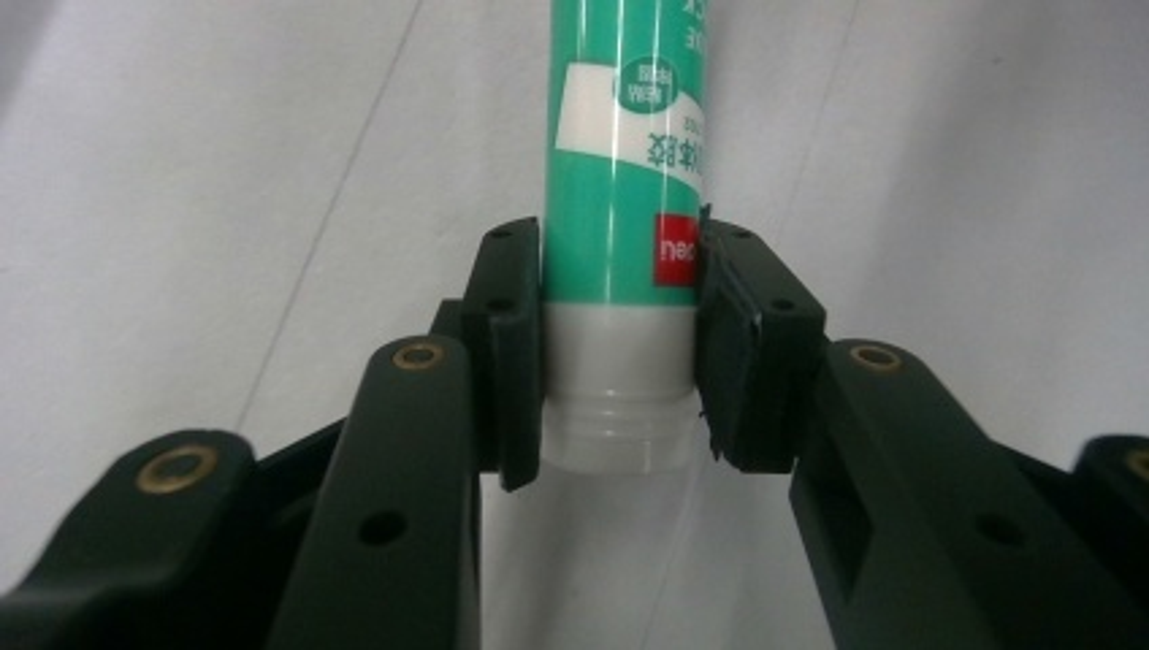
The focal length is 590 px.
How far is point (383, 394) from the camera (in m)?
0.065
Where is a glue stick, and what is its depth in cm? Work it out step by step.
Location: (627, 44)
Endpoints: (546, 234), (698, 237)
Span in the image = sqrt((698 - 546)**2 + (237 - 234)**2) = 152 px
True span ~ 2.1 cm
Distance from the camera = focal length * true span / span in the image = 590 * 2.1 / 152 = 8.2 cm
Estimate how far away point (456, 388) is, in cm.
6.6
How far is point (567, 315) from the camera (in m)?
0.081
